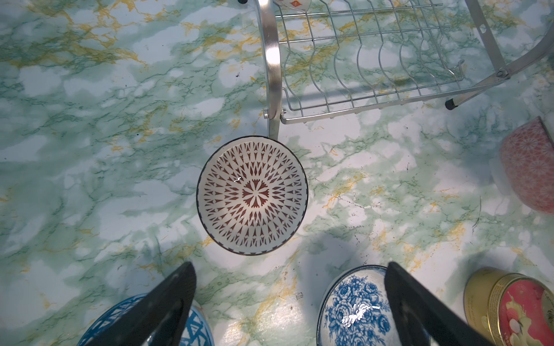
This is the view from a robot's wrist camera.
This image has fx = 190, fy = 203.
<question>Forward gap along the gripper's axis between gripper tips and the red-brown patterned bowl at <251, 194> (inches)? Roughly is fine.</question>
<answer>6 in or so.</answer>
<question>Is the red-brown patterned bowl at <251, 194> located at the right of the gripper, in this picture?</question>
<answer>no</answer>
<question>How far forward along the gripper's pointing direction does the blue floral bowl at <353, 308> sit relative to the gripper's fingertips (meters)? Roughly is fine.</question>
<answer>About 0.08 m, forward only.</answer>
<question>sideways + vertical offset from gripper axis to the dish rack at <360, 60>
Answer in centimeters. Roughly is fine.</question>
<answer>Move the gripper 12 cm right and 8 cm up.</answer>
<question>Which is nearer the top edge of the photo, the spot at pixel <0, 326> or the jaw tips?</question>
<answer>The jaw tips are closer to the top edge than the spot at pixel <0, 326>.</answer>
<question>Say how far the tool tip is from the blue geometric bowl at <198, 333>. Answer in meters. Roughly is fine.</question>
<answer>I estimate 0.16 m.</answer>
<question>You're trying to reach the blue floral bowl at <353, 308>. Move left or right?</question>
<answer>From what I can see, right.</answer>
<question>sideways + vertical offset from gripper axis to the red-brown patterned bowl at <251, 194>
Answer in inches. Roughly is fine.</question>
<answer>Go 2 in left and 2 in down.</answer>
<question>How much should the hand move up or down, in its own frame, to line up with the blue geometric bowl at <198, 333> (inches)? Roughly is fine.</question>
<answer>It's 5 in down in the gripper's frame.</answer>
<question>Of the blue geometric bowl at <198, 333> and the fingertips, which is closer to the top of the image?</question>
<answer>The fingertips are closer to the top edge than the blue geometric bowl at <198, 333>.</answer>
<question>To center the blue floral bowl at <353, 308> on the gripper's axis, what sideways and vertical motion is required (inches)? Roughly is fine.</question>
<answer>Go 3 in right and 7 in down.</answer>
